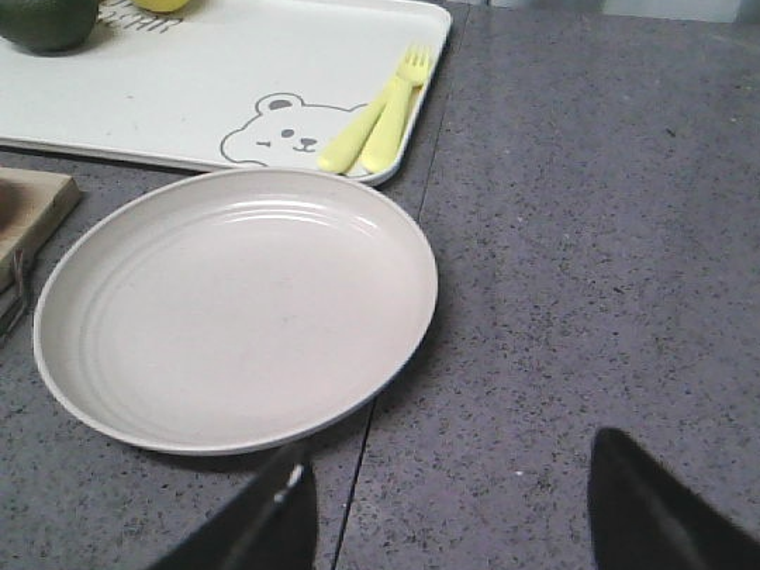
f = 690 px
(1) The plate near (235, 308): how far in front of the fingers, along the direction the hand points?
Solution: 257 millimetres
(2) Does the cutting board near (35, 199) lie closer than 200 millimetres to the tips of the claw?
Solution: no
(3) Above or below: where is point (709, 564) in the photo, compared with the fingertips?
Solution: below
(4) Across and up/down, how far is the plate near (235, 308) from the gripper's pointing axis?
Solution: left: 117 millimetres and down: 67 millimetres
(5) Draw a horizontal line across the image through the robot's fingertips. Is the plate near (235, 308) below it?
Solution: no
